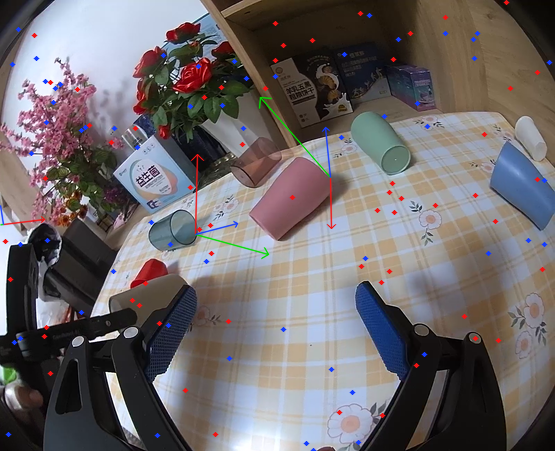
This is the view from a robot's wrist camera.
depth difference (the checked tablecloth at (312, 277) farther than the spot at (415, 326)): 165 mm.
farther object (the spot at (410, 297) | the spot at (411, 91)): The spot at (411, 91).
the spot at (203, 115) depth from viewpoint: 387 mm.
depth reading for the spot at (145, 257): 472 mm.
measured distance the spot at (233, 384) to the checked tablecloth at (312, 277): 151 mm.
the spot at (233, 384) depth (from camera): 185 mm.
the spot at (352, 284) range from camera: 207 mm.
